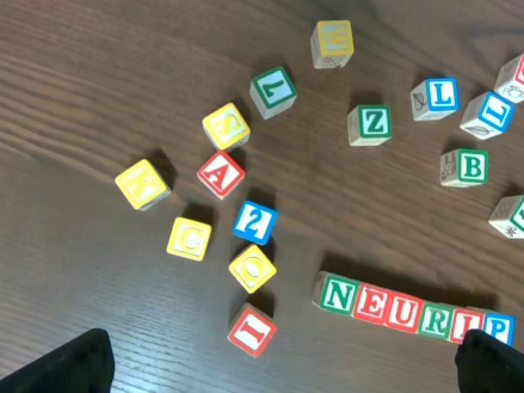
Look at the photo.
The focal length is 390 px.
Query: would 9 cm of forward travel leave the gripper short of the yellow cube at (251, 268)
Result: Yes.
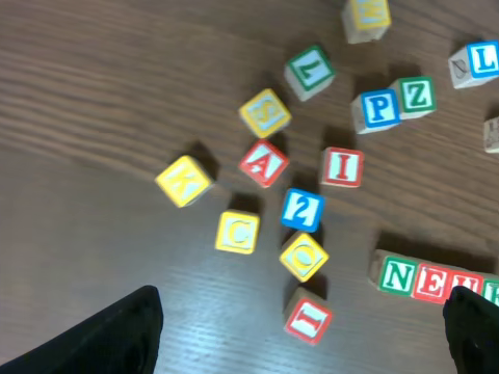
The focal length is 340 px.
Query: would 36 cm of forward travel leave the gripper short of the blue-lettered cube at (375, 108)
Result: No.
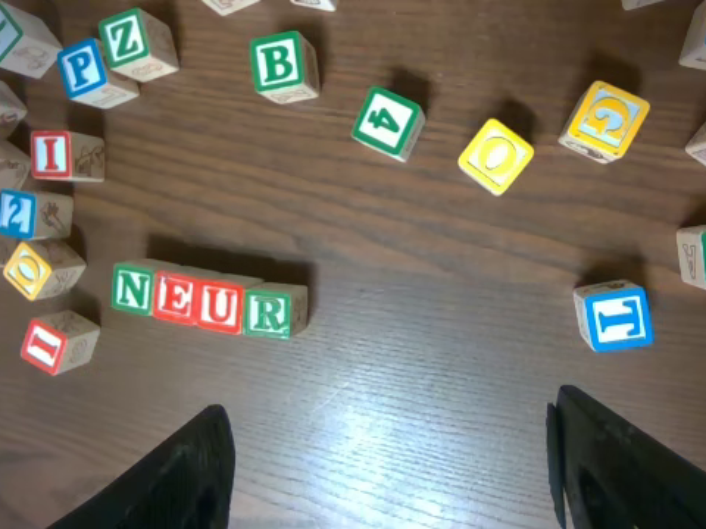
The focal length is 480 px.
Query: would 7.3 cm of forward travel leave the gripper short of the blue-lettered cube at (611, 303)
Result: Yes.
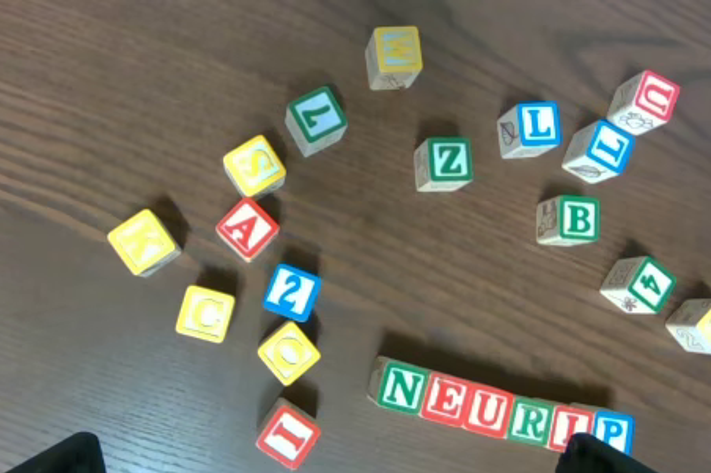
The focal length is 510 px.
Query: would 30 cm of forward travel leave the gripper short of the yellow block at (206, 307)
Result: No.
